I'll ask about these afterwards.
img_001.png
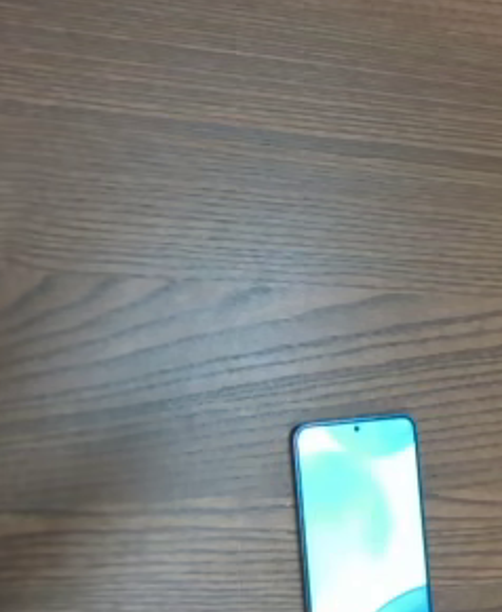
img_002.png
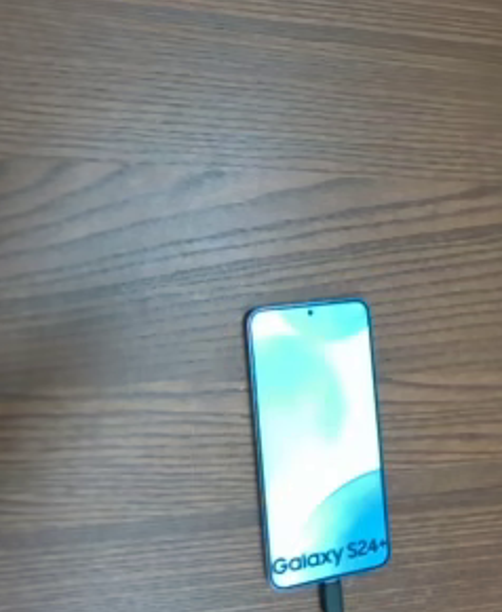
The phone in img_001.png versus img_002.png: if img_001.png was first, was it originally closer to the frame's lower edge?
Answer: yes
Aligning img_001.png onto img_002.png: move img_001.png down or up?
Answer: up
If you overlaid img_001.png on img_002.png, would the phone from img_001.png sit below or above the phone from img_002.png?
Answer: below
